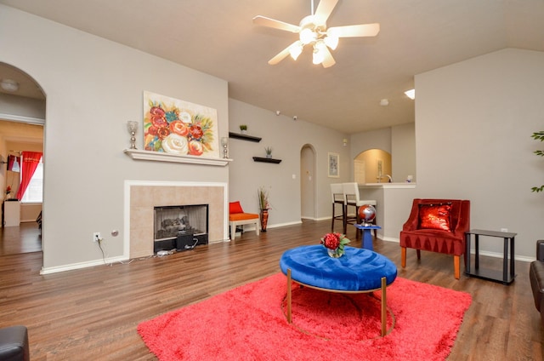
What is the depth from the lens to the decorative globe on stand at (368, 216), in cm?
305.5
